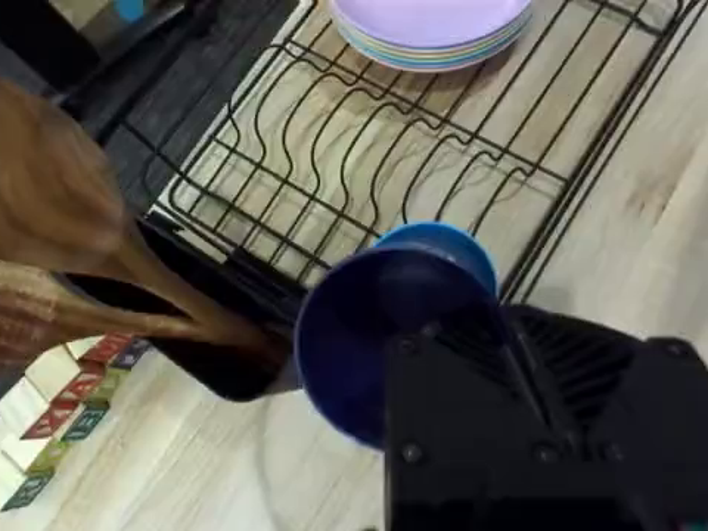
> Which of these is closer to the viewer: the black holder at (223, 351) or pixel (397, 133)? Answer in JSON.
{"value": "black holder at (223, 351)"}
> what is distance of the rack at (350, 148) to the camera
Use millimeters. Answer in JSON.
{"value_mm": 446}
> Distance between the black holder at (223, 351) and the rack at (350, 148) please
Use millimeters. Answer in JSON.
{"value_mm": 211}
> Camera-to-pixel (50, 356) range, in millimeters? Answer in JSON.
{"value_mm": 375}
